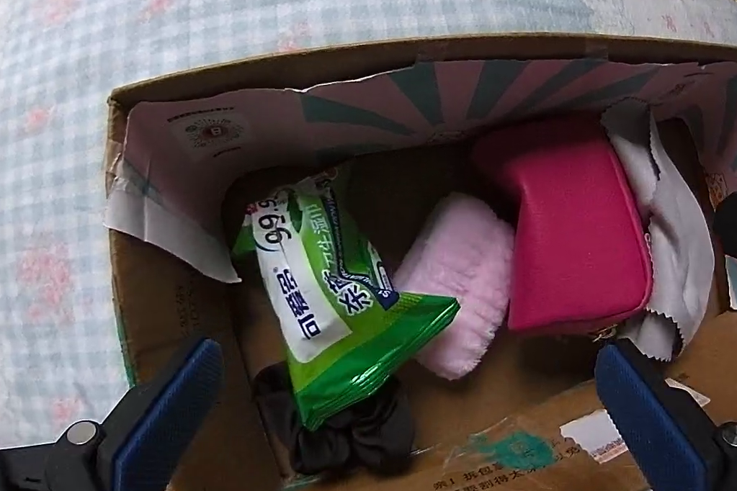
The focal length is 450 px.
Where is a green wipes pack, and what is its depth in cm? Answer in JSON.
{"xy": [348, 327], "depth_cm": 15.5}
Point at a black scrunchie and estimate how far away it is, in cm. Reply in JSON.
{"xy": [372, 434], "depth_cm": 16.5}
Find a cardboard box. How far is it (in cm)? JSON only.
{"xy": [492, 483], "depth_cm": 14.9}
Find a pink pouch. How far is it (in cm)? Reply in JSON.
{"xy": [581, 275], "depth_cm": 17.1}
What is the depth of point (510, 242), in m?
0.20
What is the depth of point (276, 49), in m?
0.23
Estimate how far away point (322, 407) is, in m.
0.15
